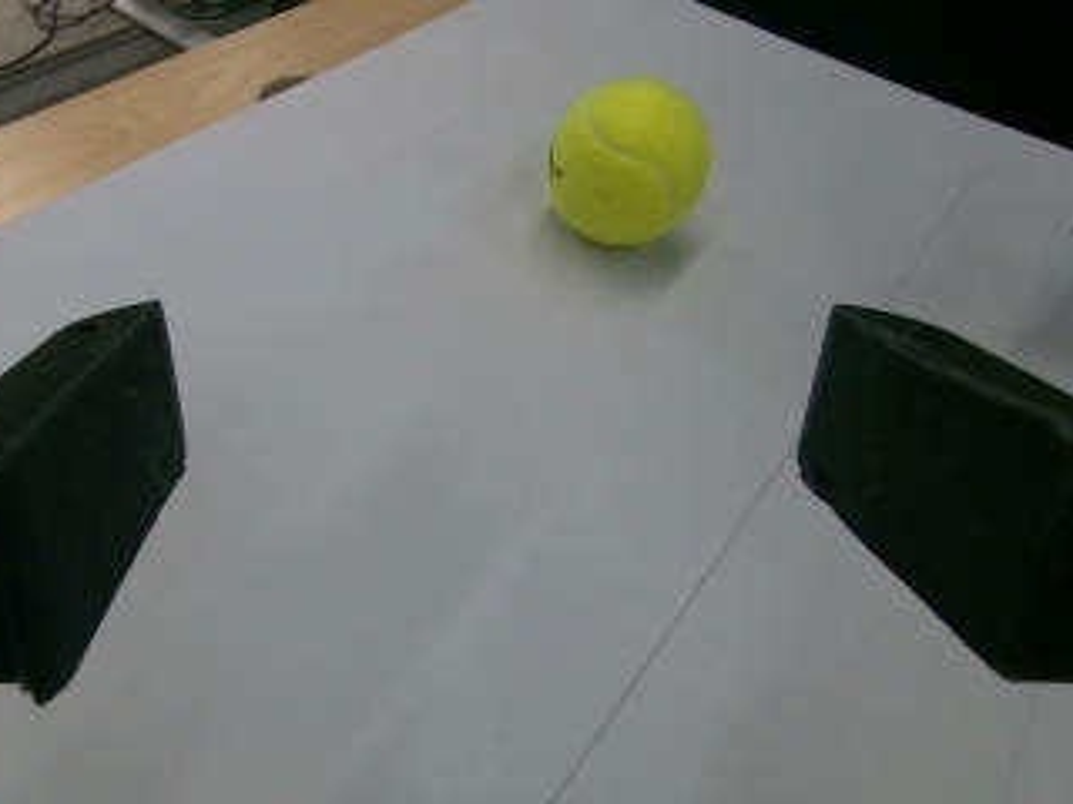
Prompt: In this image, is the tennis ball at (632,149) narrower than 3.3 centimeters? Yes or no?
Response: No.

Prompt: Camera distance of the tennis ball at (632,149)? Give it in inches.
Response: About 10.9 inches.

